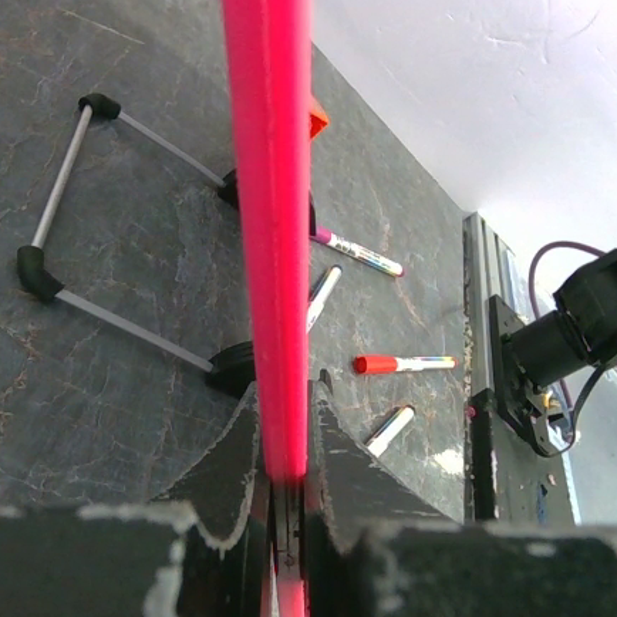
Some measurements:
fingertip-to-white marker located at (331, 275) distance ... 29.3 centimeters.
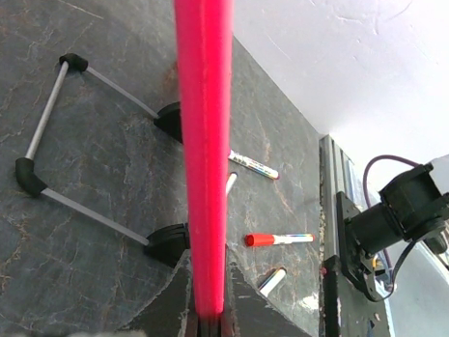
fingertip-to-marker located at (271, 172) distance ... 39.5 centimeters.
